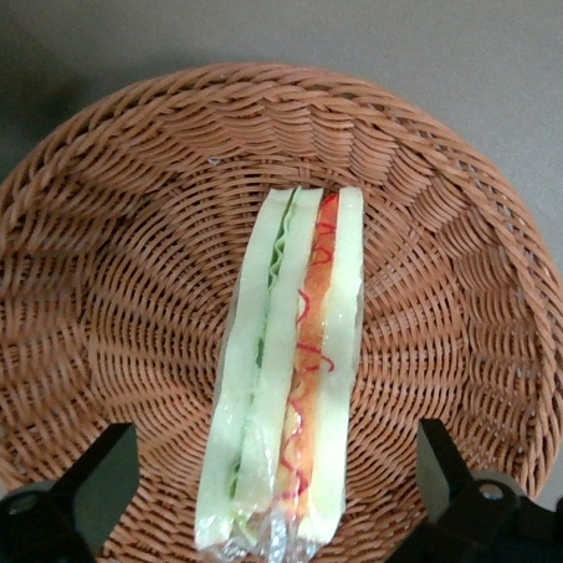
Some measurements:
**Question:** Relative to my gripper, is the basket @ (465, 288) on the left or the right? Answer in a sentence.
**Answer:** I'd say right.

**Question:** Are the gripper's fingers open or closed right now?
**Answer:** The gripper is open, with its two fingers spread wide apart.

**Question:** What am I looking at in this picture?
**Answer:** A plastic-wrapped sandwich with white bread, something green and an orange filling with red squiggles lies in a round brown woven basket, with two dark gripper fingers at the lower edges on a grey surface.

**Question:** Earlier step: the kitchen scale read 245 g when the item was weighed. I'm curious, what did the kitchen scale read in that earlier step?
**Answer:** It read 245 g.

